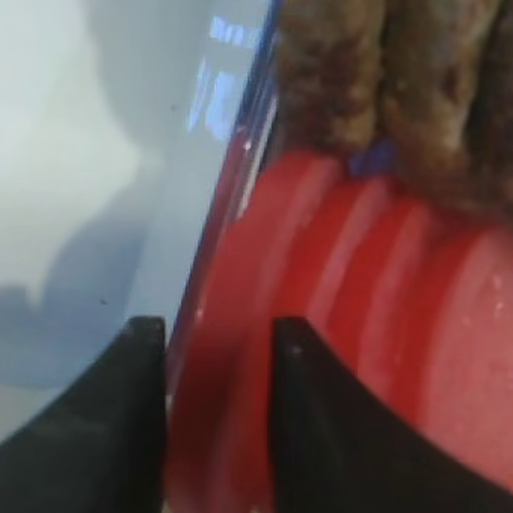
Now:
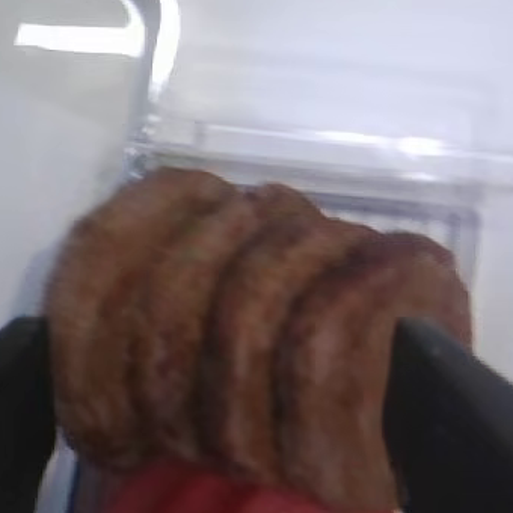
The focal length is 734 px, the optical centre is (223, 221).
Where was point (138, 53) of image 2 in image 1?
out of view
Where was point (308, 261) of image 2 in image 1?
out of view
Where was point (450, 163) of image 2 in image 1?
out of view
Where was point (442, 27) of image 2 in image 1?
out of view
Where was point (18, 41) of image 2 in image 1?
out of view
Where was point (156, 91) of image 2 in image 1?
out of view
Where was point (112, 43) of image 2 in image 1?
out of view
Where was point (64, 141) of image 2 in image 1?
out of view
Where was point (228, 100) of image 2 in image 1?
out of view
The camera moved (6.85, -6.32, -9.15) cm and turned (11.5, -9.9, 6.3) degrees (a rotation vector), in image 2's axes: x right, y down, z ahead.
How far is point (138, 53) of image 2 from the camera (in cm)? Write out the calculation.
Same point in image 1: out of view, so can't triangulate
Estimated depth: about 26.2 cm
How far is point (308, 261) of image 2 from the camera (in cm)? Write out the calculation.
Same point in image 1: out of view, so can't triangulate
Estimated depth: about 21.0 cm
